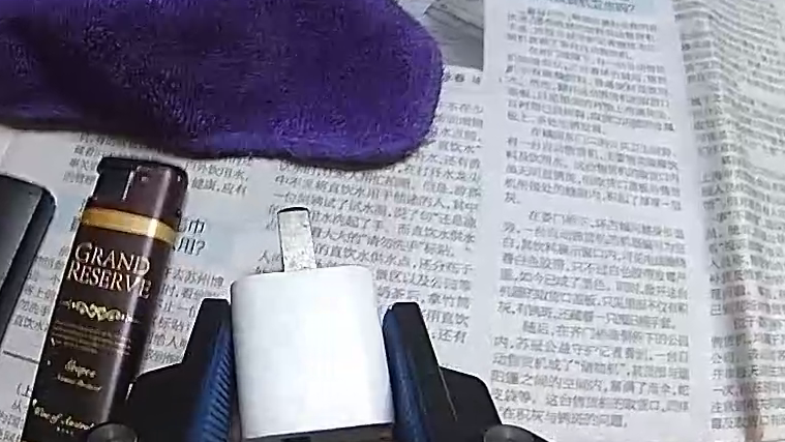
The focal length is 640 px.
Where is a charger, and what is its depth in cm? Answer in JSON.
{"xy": [310, 365], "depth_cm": 9.8}
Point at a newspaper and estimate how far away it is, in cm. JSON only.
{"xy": [713, 202], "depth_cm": 14.1}
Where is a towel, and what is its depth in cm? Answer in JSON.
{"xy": [173, 10], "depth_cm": 13.4}
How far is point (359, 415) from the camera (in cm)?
9.4
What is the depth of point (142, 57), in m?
0.140
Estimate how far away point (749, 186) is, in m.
0.141
